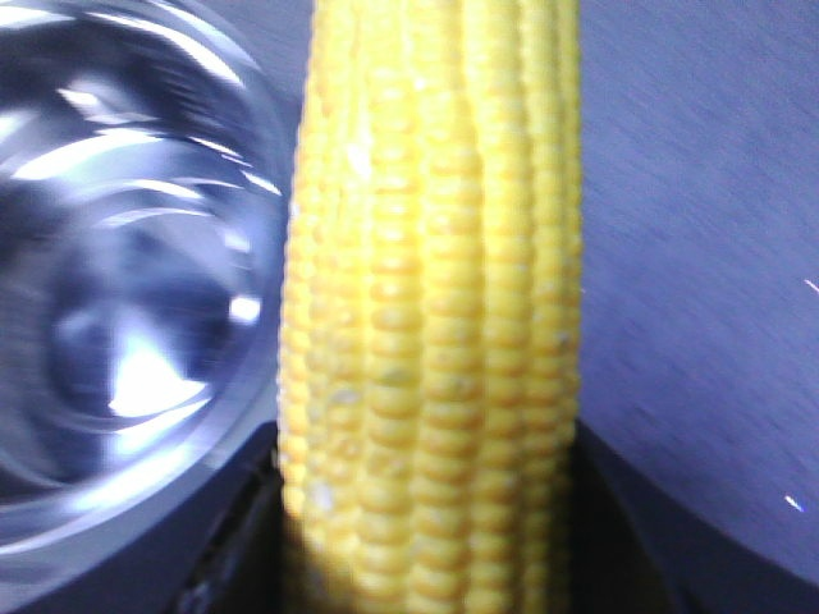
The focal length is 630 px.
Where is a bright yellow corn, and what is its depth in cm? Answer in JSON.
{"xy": [430, 310], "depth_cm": 7.8}
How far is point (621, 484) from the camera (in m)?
0.083
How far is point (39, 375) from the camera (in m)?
0.295
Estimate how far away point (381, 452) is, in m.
0.077
